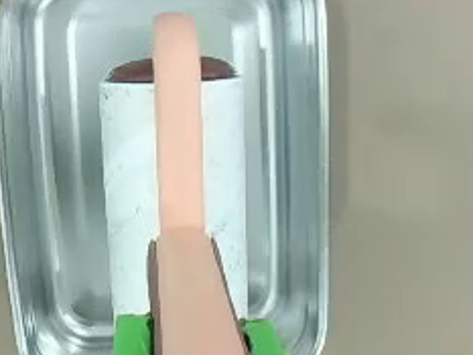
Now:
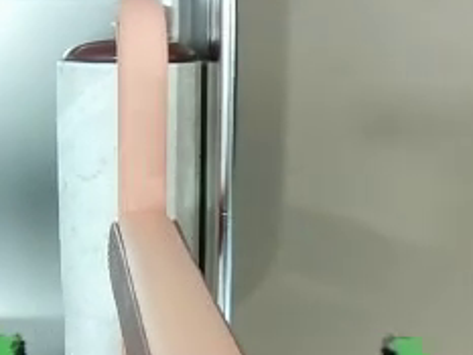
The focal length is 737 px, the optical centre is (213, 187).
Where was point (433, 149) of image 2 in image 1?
[459, 123]
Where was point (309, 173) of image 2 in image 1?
[368, 145]
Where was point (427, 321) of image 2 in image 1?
[461, 258]
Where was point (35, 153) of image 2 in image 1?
hidden
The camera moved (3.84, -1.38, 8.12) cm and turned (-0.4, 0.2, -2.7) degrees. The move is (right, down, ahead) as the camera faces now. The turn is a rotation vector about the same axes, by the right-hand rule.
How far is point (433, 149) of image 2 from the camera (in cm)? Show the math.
Same point in image 1: (459, 123)
Lens distortion: too large to triangulate
Depth by eye ≈ 26.5 cm
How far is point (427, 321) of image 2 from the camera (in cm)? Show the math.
Same point in image 1: (461, 258)
Lens distortion: too large to triangulate
Depth by eye ≈ 28.0 cm
